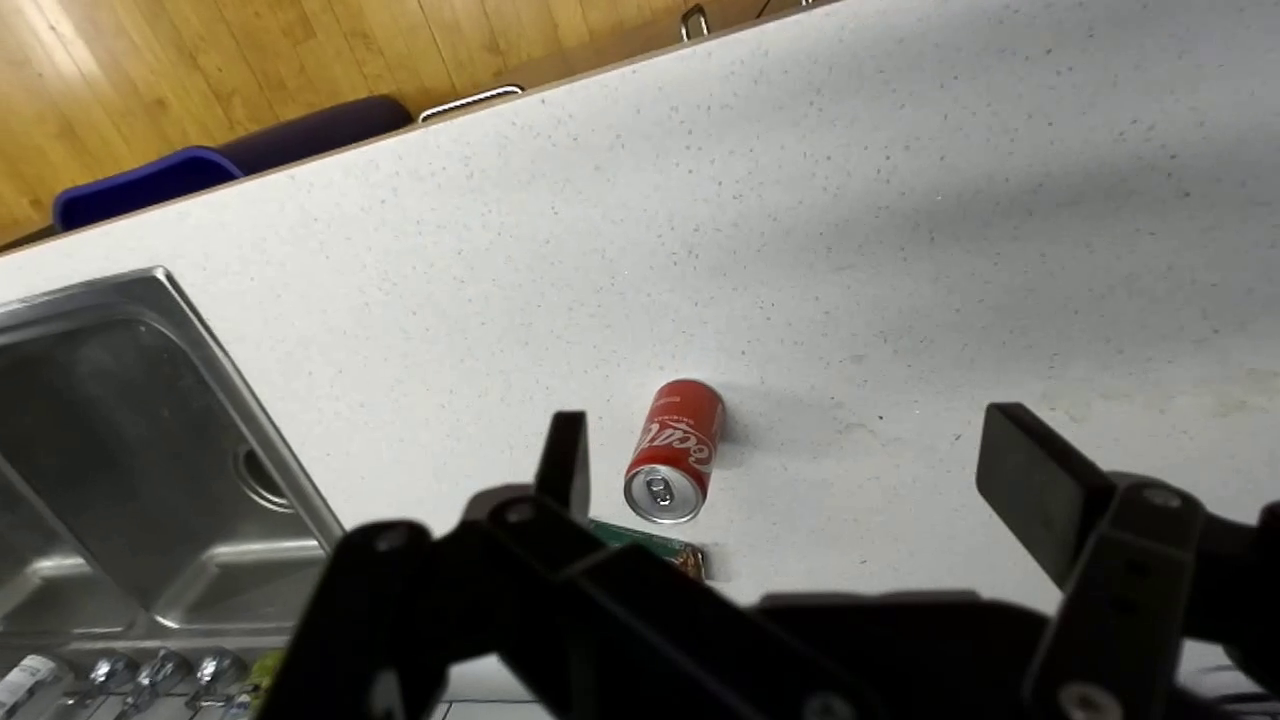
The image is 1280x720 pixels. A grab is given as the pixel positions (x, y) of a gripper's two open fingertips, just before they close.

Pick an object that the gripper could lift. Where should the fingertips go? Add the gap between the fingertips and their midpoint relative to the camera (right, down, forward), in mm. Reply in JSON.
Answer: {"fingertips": [[619, 449], [724, 481]], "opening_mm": 77, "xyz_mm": [18, 80, 517]}

